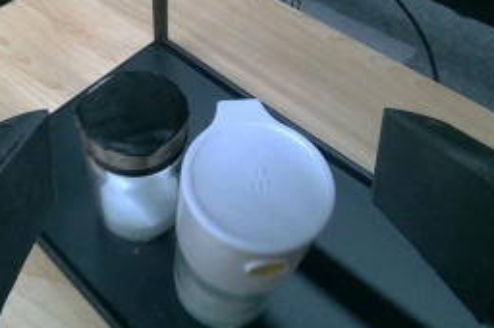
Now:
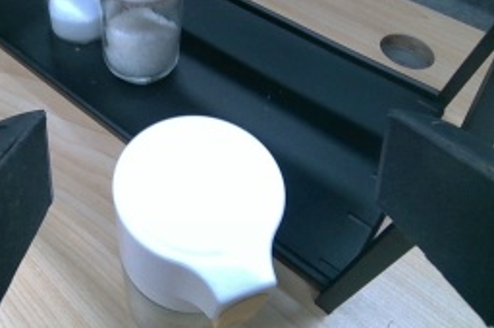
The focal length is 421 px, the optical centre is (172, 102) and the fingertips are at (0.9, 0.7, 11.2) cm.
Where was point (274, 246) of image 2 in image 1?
out of view
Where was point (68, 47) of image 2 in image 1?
[124, 246]
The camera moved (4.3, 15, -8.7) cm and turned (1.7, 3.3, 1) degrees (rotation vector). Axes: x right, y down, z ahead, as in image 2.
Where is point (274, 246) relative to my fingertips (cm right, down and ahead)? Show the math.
Same point in image 1: out of view, so can't triangulate
Depth by eye ≈ 24.5 cm
Right of the camera = (x − centre x) × depth ÷ focal length = (274 − 172) × 24.5 ÷ 421 = 5.9 cm
Down from the camera = (y − centre y) × depth ÷ focal length = (246 − 102) × 24.5 ÷ 421 = 8.4 cm
From the fingertips = (right, down, depth) − fingertips = (5.9, 8.4, 24.5) − (0.9, 0.7, 11.2) = (5.0, 7.7, 13.3) cm
Between the fingers? no
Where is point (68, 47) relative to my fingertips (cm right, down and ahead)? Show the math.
Same point in image 1: (124, 246)
Lens distortion: small
With the camera's turn undone = (124, 246) rotated by (-1.7, -3.3, -1) degrees = (101, 262)
Shift in y = 262 − 47 = 215 px
Pixels from centre = 262 − 102 = 160 px
Depth = (focal length × move down − pixels from centre × move ahead) ÷ shift = (421 × 15 − 160 × (-8.7)) ÷ 215 = (6315 − (-1392)) ÷ 215 = 7707 ÷ 215 = 35.8 cm
Right of the camera = (x − centre x) × depth ÷ focal length = (68 − 172) × 35.8 ÷ 421 = -8.8 cm
Down from the camera = (y − centre y) × depth ÷ focal length = (47 − 102) × 35.8 ÷ 421 = -4.7 cm
From the fingertips = (right, down, depth) − fingertips = (-8.8, -4.7, 35.8) − (0.9, 0.7, 11.2) = (-9.7, -5.4, 24.6) cm
Between the fingers? no
